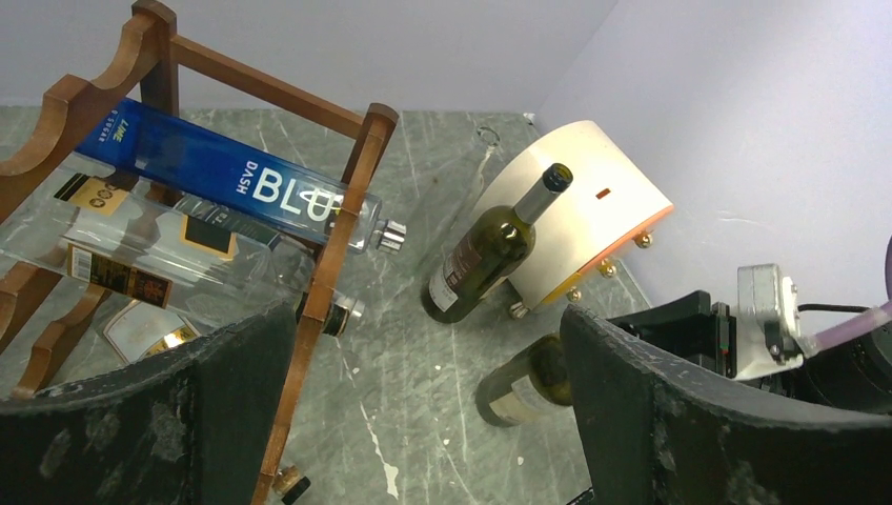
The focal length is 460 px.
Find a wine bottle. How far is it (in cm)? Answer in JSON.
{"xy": [493, 247], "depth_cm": 51.3}
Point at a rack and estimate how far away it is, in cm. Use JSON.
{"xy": [156, 49], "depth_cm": 38.4}
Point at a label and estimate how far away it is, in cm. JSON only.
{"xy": [94, 268], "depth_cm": 33.9}
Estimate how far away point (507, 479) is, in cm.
56.7
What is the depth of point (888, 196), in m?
0.61
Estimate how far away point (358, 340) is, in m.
0.58
